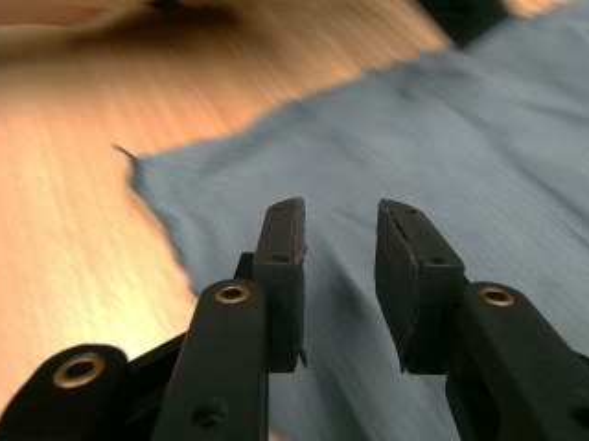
What's the additional depth of the surface at column 518, row 96 compared with the surface at column 481, row 247?
a) 36 millimeters
b) 20 millimeters
c) 65 millimeters
a
In the actual world, the surface at column 164, row 285 is how far from the surface at column 481, row 113?
a) 136 millimeters
b) 88 millimeters
c) 211 millimeters
a
The surface at column 72, row 169: less than 200 millimeters from camera?
a) Yes
b) No
a
Report the depth value at the surface at column 265, row 61.
a) 179 millimeters
b) 795 millimeters
c) 377 millimeters
d) 1676 millimeters
a
What is the distance between the camera and the surface at column 164, row 285?
a) 124 millimeters
b) 66 millimeters
a
